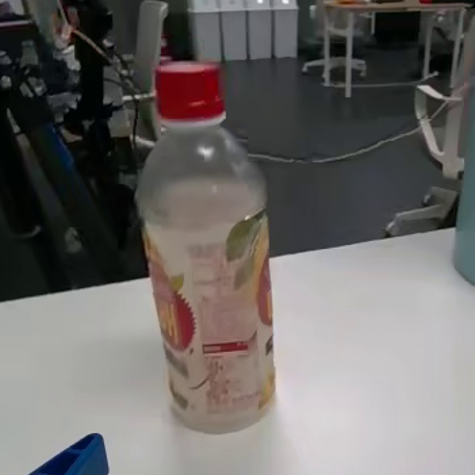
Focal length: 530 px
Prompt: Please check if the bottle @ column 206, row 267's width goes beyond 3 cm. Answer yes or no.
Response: Yes.

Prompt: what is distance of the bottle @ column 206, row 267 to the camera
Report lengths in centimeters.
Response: Roughly 26.7 cm.

